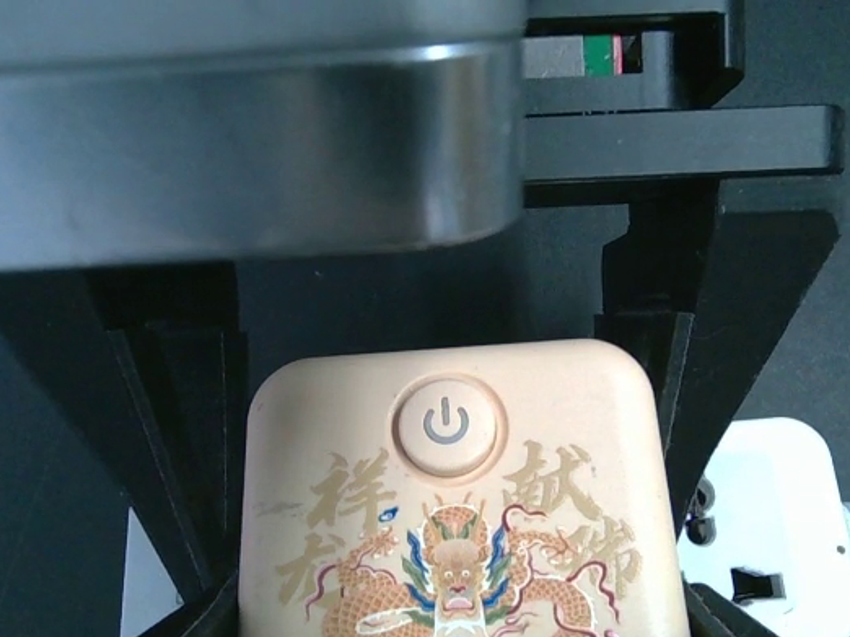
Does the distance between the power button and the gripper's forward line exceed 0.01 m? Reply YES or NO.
YES

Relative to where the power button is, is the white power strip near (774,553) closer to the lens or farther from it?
farther

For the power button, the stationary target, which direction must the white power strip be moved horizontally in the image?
left

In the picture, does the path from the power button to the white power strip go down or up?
down

